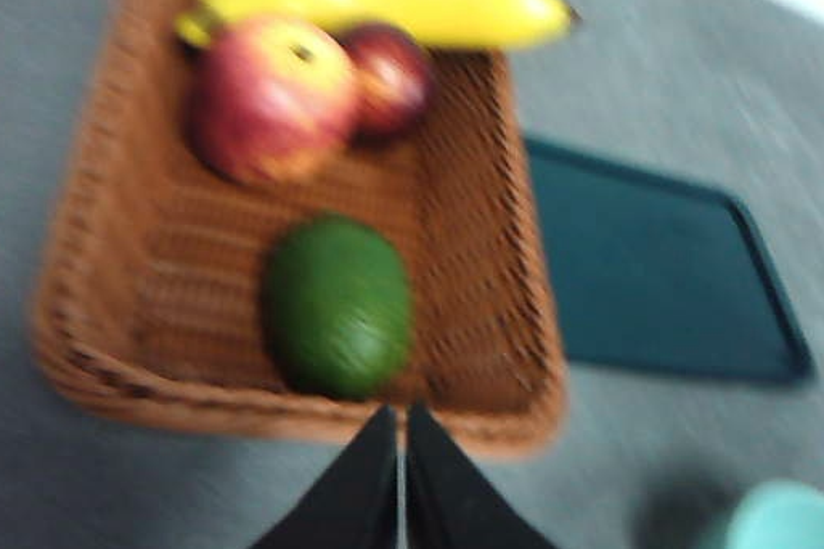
the red-yellow apple near (273, 113) position wrt fingertips (centimetres): left: 5.3; up: 2.1; forward: 18.9
fingertip-to-wicker basket near (145, 310) distance (centimetres): 19.5
vertical error from the gripper's centerline to the banana near (452, 8), wrist view (centimetres): up: 5.7
hand lateral shift for the banana near (452, 8) (centimetres): right: 2.4
the banana near (452, 8) approach-axis distance ahead of gripper (centimetres): 29.0
